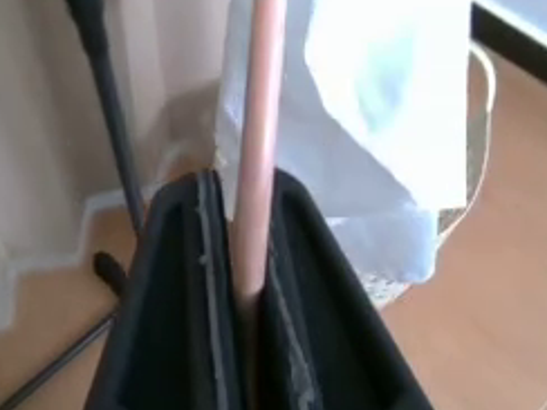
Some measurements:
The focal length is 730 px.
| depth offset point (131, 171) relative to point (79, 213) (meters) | -0.47 |
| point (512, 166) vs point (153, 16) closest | point (153, 16) |
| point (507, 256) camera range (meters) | 1.48 |
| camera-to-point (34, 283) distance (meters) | 1.40 |
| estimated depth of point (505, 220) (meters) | 1.53 |
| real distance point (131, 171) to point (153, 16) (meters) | 0.41 |
